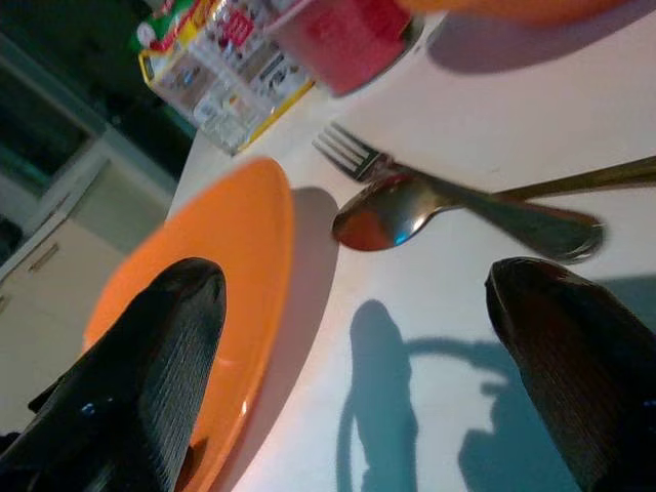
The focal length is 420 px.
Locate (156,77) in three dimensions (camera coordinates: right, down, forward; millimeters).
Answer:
(-177, -171, 427)

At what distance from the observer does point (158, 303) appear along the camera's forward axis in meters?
0.07

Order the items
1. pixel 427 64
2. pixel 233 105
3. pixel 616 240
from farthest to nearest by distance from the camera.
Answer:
1. pixel 233 105
2. pixel 427 64
3. pixel 616 240

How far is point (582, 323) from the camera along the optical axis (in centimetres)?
6.7

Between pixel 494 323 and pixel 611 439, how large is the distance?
0.04 metres

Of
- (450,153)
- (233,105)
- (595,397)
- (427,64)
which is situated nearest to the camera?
(595,397)

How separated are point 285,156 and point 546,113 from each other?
0.23 meters

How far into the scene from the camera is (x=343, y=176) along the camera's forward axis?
10.59 inches

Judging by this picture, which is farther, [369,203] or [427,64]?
[427,64]

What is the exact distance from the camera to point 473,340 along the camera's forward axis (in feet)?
0.45

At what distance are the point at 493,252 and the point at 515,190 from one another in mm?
31

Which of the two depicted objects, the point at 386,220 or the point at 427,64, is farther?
the point at 427,64

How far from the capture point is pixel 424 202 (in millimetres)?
193

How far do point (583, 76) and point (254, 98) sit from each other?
1.105ft

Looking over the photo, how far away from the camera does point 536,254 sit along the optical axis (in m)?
0.14

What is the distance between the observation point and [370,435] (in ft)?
0.46

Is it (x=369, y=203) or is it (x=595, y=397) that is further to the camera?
(x=369, y=203)

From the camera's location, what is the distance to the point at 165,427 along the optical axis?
0.07m

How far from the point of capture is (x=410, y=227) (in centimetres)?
19.1

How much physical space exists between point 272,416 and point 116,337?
0.12 m

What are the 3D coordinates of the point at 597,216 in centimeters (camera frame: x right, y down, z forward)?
(8.9, -0.8, 13.5)

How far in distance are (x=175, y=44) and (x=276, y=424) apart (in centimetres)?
40.9

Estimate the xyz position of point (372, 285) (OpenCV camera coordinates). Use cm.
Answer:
(2.0, 1.9, 18.5)
